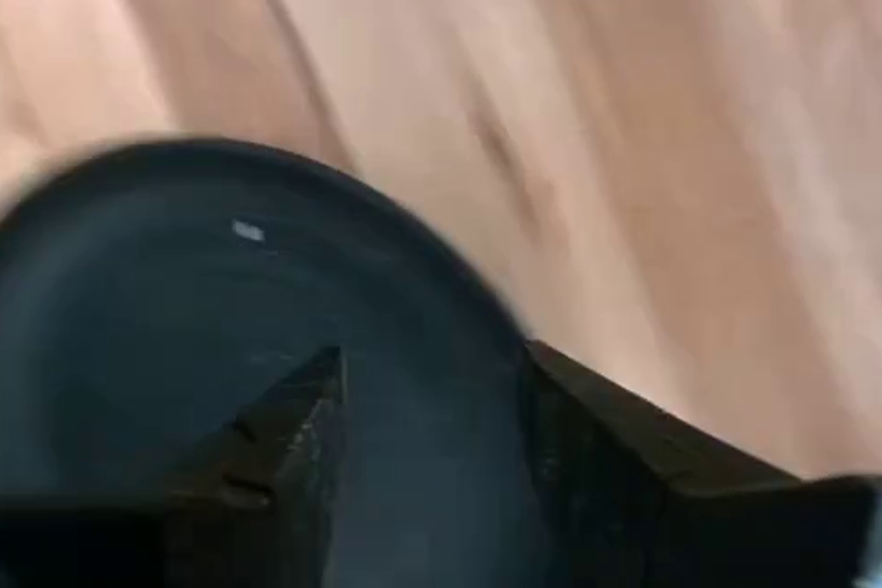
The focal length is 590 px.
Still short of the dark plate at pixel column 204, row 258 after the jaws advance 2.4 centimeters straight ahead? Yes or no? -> Yes.
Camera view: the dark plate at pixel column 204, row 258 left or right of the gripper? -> left
